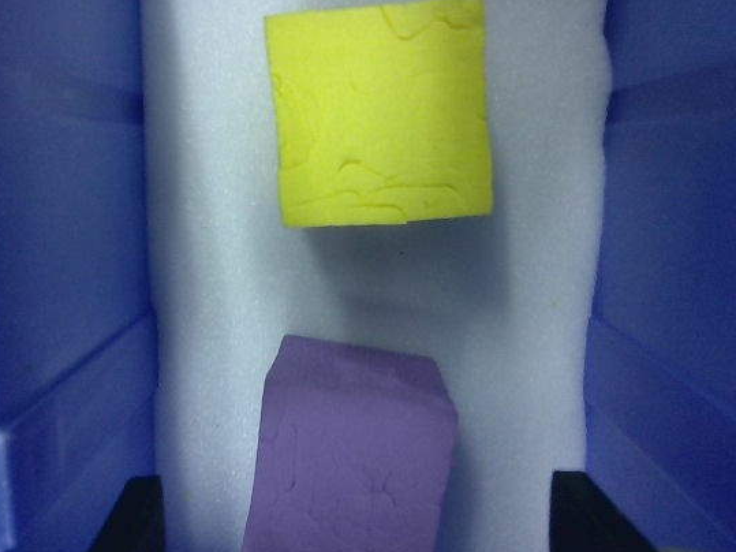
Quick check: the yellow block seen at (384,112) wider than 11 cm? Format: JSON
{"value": false}
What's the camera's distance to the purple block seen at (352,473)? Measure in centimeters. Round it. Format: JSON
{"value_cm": 19}
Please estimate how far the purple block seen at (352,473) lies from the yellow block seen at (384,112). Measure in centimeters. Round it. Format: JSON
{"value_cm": 11}
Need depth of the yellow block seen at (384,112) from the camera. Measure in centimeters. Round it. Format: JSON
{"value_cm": 18}
